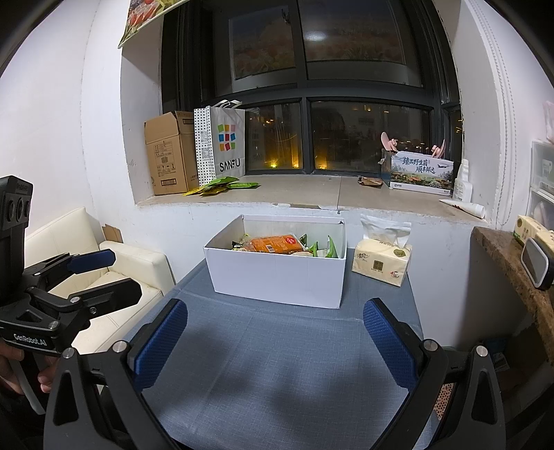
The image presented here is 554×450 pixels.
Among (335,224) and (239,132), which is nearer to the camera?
(335,224)

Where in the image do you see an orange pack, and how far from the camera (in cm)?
[275,243], 49.4 cm

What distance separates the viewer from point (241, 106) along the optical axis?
102.6 centimetres

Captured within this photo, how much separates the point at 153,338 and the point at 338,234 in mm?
512

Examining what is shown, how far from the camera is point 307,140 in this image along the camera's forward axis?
1012 millimetres

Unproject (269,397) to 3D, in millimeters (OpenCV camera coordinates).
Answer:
(-5, 226, 245)

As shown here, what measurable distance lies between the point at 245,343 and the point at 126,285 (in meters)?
0.28

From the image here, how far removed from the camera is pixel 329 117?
937mm

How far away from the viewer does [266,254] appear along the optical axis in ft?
1.26

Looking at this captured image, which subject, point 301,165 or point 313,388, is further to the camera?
point 301,165

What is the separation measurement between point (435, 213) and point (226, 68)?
1465 millimetres

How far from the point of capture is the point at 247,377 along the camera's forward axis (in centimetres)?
27.8

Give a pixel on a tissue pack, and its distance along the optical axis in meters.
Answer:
(381,265), 0.441 meters

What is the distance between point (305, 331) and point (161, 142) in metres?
0.97

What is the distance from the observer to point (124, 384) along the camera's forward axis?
0.05 metres

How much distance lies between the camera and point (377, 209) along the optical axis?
547 millimetres

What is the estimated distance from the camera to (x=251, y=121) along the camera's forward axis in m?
1.08

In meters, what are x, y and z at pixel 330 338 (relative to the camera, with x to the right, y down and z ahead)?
(0.101, 0.173, 0.336)

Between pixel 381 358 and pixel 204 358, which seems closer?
pixel 381 358
